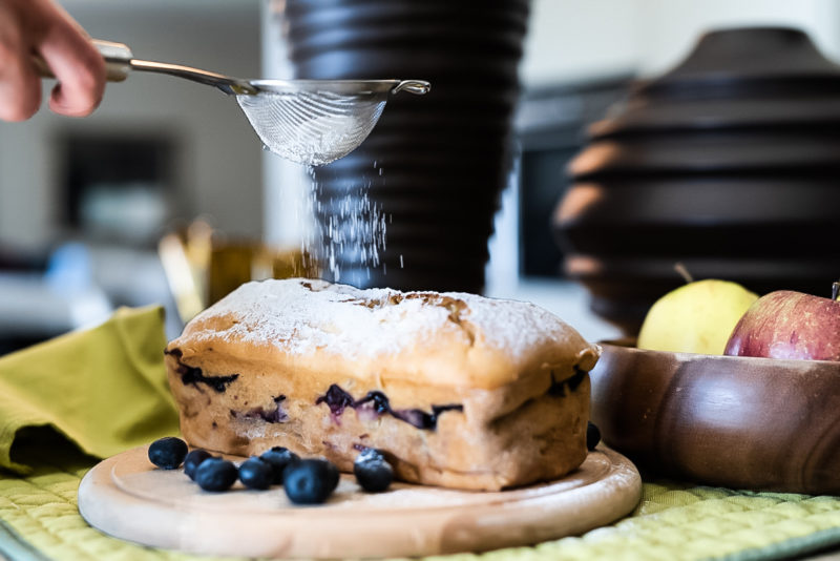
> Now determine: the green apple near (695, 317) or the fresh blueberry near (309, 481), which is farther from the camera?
The green apple, it's more distant.
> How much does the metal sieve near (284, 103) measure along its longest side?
0.194m end to end.
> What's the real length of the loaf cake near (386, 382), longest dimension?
About 0.190m, I think.
